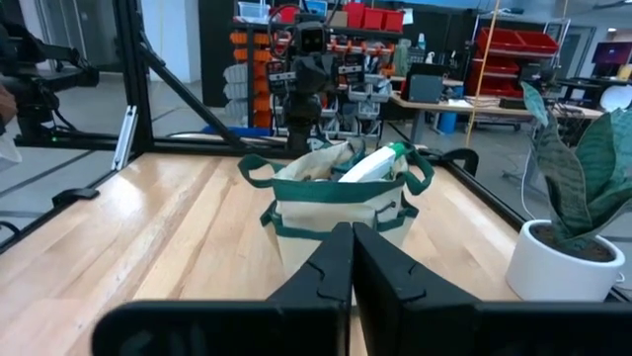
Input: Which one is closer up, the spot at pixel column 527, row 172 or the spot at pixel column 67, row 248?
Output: The spot at pixel column 67, row 248.
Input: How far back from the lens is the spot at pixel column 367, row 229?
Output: 0.099 m.
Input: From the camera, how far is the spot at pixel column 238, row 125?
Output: 2.930 m.
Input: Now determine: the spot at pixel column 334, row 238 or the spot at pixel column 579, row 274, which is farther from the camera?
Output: The spot at pixel column 579, row 274.
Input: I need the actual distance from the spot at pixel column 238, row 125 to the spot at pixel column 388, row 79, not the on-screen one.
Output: 1.422 m.
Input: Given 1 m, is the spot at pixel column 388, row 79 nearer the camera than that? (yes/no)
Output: No.
